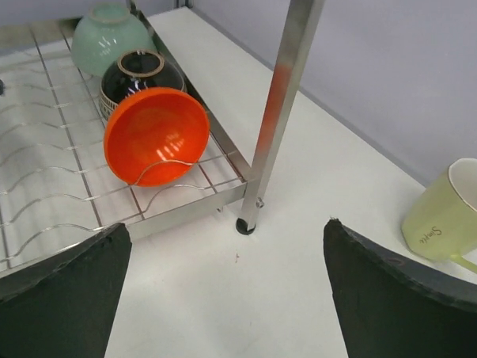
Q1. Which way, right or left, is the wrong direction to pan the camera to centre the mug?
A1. left

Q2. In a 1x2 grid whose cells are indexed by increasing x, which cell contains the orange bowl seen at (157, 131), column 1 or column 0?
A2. column 0

